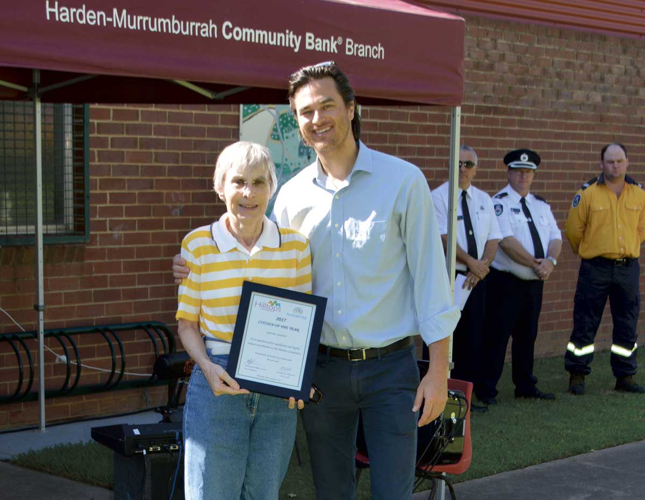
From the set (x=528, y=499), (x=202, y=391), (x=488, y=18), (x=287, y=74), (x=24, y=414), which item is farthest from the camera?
(x=488, y=18)

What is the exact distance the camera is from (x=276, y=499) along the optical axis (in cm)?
313

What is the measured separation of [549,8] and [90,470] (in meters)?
6.70

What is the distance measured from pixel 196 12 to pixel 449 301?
1625mm

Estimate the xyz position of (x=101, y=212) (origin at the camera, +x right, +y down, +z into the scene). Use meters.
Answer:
(-1.63, -0.27, 6.84)

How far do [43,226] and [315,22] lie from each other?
11.2 feet

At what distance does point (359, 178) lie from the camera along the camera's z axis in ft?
10.5

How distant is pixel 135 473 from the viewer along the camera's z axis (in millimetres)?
4141

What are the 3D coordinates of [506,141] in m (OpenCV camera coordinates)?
(1.87, -1.10, 9.46)

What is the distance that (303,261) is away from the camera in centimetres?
314

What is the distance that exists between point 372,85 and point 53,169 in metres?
3.29

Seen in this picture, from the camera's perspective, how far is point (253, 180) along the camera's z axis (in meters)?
3.03

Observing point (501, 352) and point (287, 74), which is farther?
point (501, 352)

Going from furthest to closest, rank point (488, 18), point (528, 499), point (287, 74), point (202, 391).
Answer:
point (488, 18) → point (528, 499) → point (287, 74) → point (202, 391)

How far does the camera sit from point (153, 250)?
713 cm

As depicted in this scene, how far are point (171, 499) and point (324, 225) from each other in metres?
1.39

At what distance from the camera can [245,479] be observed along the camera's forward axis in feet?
10.2

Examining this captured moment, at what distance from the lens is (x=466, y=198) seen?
7.29 metres

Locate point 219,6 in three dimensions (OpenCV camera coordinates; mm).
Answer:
(-426, -1005, 3848)

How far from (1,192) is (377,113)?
345cm

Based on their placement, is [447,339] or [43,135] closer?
[447,339]

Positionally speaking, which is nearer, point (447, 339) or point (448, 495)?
point (447, 339)

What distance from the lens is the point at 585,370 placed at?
8.09 metres
